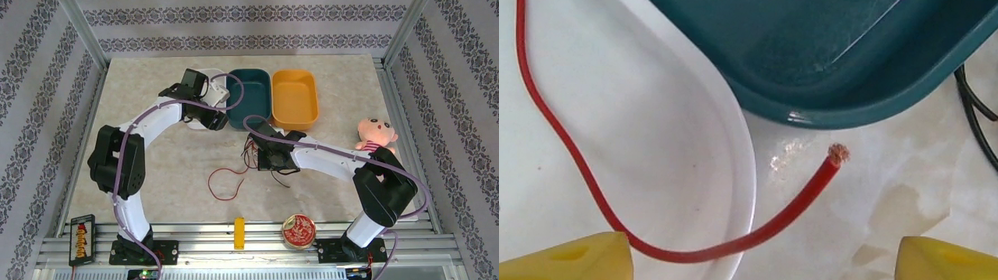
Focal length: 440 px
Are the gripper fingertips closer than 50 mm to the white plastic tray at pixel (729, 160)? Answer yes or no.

yes

